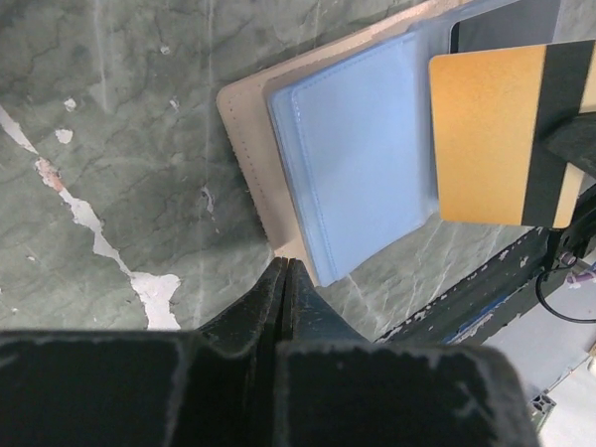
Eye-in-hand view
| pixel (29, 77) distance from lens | 9.5 cm |
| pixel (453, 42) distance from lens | 14.3 cm |
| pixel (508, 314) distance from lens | 34.6 cm |
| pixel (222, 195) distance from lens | 14.0 cm |
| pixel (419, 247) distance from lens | 22.3 cm |
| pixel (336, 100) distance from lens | 13.3 cm |
